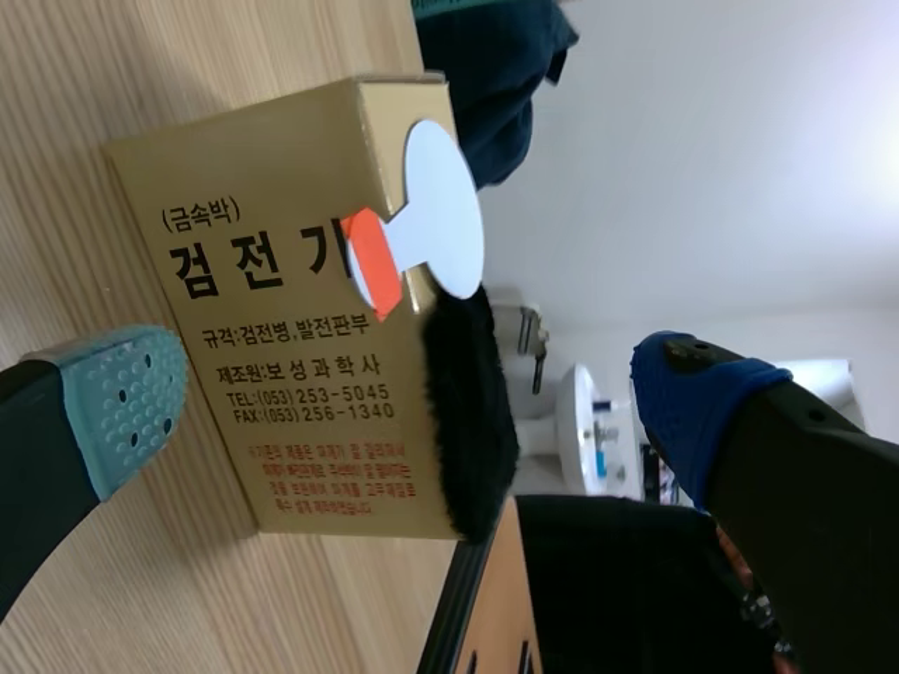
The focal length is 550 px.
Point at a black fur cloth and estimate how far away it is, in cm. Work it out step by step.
Position in the image: (467, 379)
Edge pixels: (456, 297), (490, 534)
Apparent size = sqrt((490 - 456)^2 + (534 - 297)^2) = 239 px
Real size: about 9.6 cm
Distance from the camera = focal length * real size / apparent size = 550 * 9.6 / 239 = 22.1 cm
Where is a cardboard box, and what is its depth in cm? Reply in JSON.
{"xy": [242, 195], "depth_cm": 18.7}
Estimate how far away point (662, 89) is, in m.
1.345
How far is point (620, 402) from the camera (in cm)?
260.2
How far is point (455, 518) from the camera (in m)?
0.210
